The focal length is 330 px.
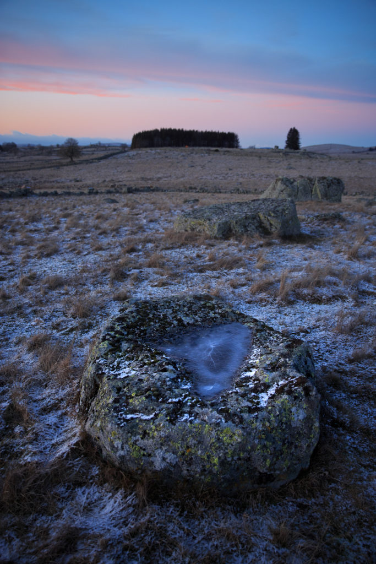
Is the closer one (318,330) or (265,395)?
(265,395)

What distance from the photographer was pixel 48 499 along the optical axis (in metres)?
2.47

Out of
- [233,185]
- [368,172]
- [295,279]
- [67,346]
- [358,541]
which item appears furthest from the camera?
[368,172]

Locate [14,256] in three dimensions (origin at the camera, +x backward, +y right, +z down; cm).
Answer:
(-850, -450, -65)

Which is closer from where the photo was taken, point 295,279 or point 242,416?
point 242,416

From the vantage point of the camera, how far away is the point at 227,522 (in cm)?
228

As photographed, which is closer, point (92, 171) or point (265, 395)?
point (265, 395)

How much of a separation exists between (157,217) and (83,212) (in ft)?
11.3

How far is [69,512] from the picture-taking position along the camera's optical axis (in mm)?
2389

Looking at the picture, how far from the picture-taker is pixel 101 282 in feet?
22.3

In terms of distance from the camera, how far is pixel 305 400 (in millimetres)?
2648

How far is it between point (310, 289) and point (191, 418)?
421 cm

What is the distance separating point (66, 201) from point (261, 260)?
12.6 m

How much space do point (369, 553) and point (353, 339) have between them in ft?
9.03

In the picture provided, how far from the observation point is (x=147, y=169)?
3862cm

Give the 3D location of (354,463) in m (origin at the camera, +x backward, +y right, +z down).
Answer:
(-2.74, 1.39, 1.51)

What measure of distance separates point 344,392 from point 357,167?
41094 mm

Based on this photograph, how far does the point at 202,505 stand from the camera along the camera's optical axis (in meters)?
2.38

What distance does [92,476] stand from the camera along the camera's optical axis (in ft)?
8.82

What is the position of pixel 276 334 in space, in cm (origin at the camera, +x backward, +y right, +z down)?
(-366, 98, 59)

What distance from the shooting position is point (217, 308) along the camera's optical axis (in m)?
4.36

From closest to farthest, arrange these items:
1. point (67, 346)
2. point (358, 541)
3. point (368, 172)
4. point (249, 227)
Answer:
point (358, 541) < point (67, 346) < point (249, 227) < point (368, 172)

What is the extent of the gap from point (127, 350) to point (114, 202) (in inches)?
537
